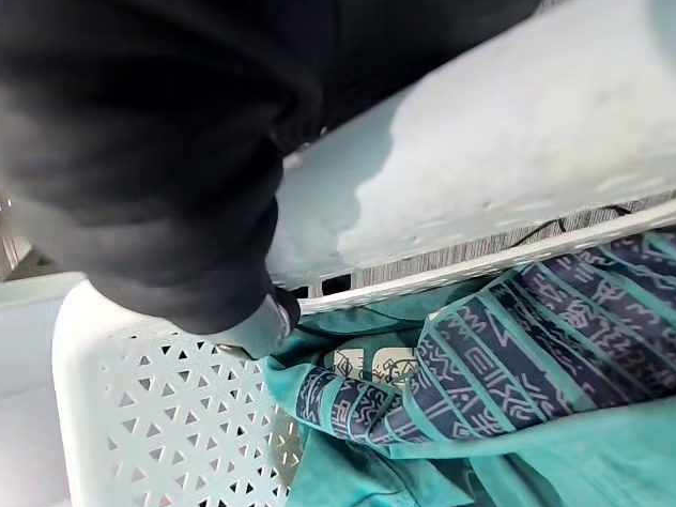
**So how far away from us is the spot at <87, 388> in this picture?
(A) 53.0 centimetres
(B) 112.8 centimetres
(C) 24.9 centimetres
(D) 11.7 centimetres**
(D)

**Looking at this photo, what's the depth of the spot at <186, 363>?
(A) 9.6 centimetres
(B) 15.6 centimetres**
(B)

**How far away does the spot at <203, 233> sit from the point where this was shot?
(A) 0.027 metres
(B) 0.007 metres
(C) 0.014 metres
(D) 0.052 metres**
(D)

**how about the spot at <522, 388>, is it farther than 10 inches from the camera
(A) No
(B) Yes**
(A)

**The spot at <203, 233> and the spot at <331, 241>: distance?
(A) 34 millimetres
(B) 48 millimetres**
(A)

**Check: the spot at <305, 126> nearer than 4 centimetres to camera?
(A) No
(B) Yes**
(A)

